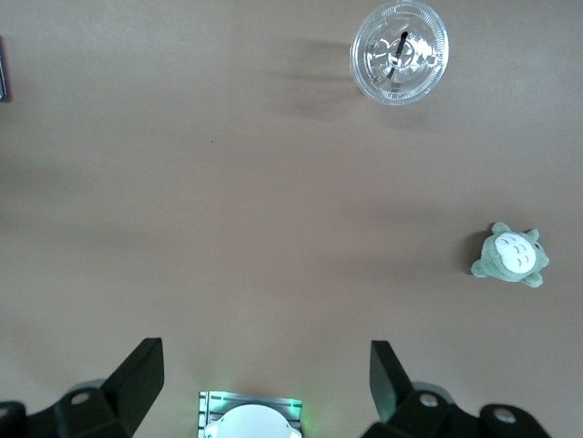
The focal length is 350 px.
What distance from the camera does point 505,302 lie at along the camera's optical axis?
0.607 meters

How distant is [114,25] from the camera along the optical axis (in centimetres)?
47.2

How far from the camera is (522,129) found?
0.515 m

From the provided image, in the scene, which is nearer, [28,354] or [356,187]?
[356,187]

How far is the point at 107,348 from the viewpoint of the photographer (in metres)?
0.638

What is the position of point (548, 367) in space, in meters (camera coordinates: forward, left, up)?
(0.650, -0.474, -0.273)

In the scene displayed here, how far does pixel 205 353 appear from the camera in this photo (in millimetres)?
642

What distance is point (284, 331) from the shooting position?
62.7 cm

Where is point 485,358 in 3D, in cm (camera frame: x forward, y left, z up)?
(64.4, -35.4, -25.4)

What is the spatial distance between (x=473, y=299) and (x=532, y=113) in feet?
1.018

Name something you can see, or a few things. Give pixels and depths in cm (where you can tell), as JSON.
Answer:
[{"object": "grey-green plush", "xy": [512, 255], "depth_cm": 50.7}, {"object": "clear cup", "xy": [399, 52]}]

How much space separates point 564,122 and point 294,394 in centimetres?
64.0

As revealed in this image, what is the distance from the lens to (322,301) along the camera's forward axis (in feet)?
1.991

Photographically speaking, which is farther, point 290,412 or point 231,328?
point 290,412

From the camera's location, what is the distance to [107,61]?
486mm

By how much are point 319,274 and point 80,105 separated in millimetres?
442

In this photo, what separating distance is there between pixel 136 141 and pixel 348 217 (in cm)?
34.1

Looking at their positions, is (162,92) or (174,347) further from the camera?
(174,347)
